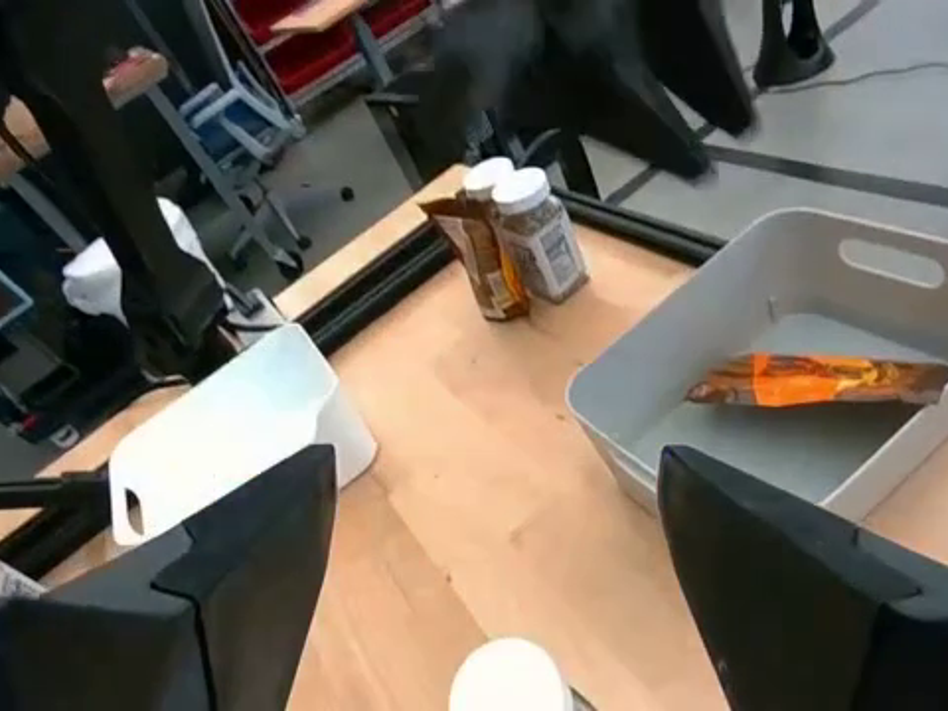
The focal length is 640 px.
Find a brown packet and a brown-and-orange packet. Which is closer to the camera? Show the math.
Brown packet: pixel (463, 216), depth ≈ 50.5 cm
Brown-and-orange packet: pixel (761, 378), depth ≈ 36.0 cm
Compare the depths: 36.0 < 50.5
Answer: brown-and-orange packet
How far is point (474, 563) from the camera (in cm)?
40.5
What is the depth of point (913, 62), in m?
1.965
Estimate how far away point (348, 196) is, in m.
3.070
